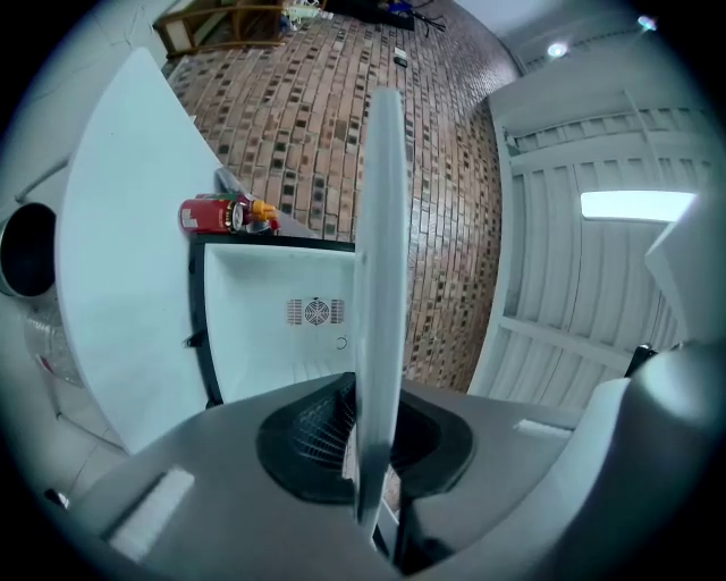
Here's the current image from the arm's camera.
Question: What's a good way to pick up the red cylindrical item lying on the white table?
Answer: Grip it gently but firmly around the middle so it doesn't roll away.

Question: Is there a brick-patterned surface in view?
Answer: Yes, there is.

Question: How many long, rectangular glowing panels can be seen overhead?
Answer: Just one.

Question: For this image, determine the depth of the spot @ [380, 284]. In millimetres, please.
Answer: Estimated at 64 millimeters.

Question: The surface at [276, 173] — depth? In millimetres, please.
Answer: It's about 552 millimeters away.

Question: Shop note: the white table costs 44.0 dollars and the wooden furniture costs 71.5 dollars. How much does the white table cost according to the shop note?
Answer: The white table costs 44.0 dollars.

